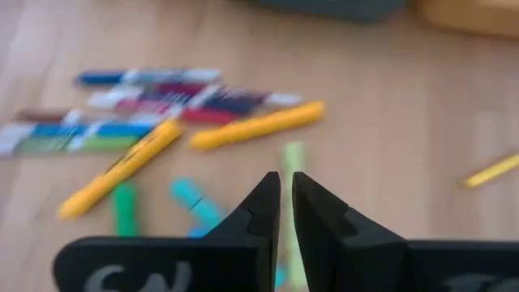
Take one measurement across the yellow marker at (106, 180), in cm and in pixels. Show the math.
Actual size: about 12.7 cm
Edge pixels: (62, 217), (177, 123)
Apparent size = sqrt((177 - 62)^2 + (217 - 123)^2) = 149 px
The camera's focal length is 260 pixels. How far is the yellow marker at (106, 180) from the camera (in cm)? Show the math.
Depth = focal length * actual size / apparent size = 260 * 12.7 / 149 = 22.2 cm
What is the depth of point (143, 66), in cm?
27.8
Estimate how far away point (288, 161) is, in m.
0.260
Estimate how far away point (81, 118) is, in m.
0.252
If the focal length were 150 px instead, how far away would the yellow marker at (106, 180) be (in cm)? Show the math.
Depth = focal length * actual size / apparent size = 150 * 12.7 / 149 = 12.8 cm
